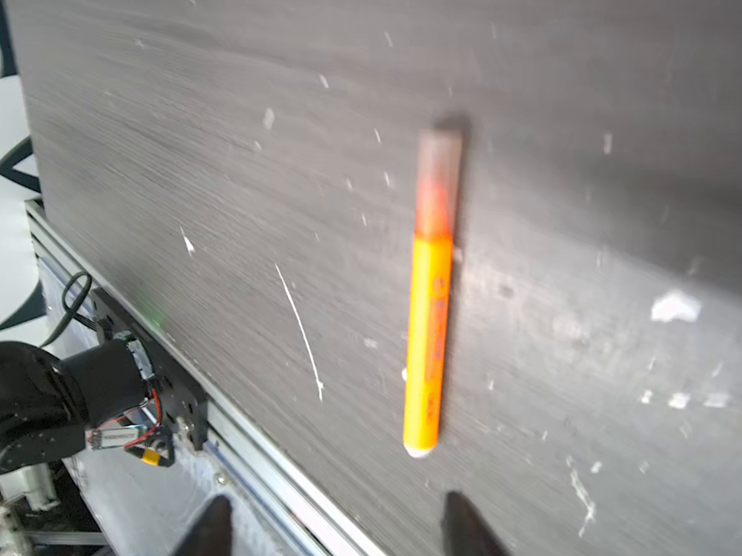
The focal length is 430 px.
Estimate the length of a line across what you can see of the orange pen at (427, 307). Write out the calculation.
Real size ≈ 13.0 cm
Endpoints: (416, 457), (442, 129)
Size in pixels = √((442 − 416)² + (457 − 129)²) = 329 px
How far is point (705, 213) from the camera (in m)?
0.116
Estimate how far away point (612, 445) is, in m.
0.148
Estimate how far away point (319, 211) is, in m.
0.214
